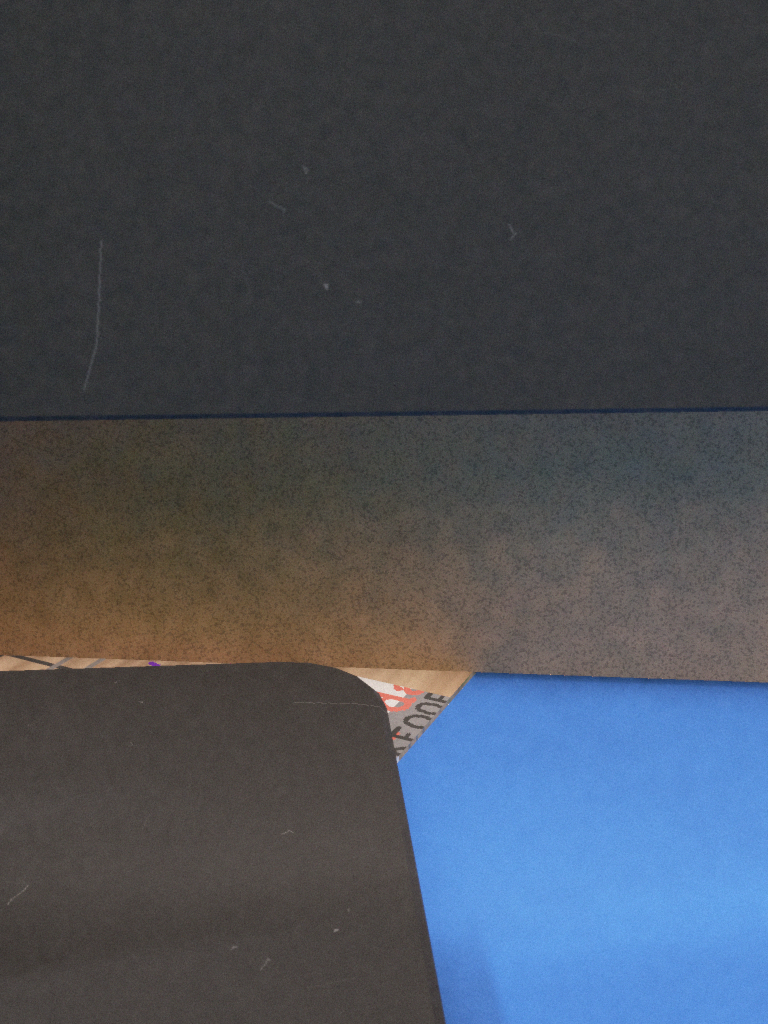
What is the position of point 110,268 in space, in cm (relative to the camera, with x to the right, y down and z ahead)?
(-4.1, -3.7, 16.0)

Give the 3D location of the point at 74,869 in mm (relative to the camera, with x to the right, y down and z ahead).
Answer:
(-57, 66, 196)

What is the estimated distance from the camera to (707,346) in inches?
6.77

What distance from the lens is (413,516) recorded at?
282mm

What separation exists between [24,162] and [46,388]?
1.31 inches

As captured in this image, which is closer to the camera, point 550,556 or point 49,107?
point 49,107

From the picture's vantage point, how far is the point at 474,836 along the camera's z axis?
226 mm

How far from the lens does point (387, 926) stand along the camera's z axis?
0.18 metres

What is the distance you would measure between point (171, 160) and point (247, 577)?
15.2 cm

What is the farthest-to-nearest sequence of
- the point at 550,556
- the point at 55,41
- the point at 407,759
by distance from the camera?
the point at 550,556 → the point at 407,759 → the point at 55,41

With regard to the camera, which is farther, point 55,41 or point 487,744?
point 487,744

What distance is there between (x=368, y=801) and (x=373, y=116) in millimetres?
132

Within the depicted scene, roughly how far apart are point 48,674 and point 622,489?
15.5 centimetres

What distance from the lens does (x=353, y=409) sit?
17.0 centimetres

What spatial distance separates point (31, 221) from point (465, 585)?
6.40 inches

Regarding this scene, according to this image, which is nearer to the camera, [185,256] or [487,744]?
[185,256]

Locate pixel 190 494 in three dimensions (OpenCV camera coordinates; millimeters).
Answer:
(-52, -5, 285)

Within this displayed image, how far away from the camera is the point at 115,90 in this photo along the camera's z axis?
0.15 metres

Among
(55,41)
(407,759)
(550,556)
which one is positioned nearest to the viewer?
(55,41)

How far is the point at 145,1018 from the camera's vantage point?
162 millimetres

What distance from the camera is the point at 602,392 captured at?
0.17 metres

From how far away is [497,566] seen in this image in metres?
0.28

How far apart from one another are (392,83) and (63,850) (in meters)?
0.15
